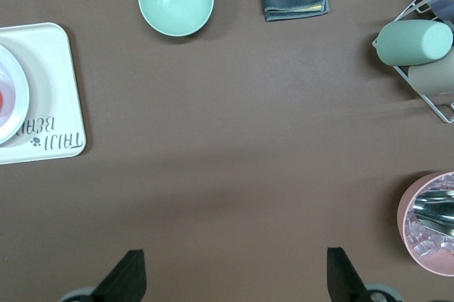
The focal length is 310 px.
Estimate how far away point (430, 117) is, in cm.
61.8
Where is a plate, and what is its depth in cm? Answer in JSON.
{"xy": [14, 93], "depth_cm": 61.6}
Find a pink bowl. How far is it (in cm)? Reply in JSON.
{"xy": [442, 263], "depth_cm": 58.9}
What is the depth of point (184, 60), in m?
0.61
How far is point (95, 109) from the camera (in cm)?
62.2
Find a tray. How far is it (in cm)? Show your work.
Position in the image: (52, 131)
Edge pixels: (29, 25), (44, 159)
Span in the image = √((44 - 29)² + (159 - 25)²) = 135 px
True span ≈ 26.7 cm
Distance from the camera = focal length · true span / span in the image = 310 · 26.7 / 135 = 61.3 cm
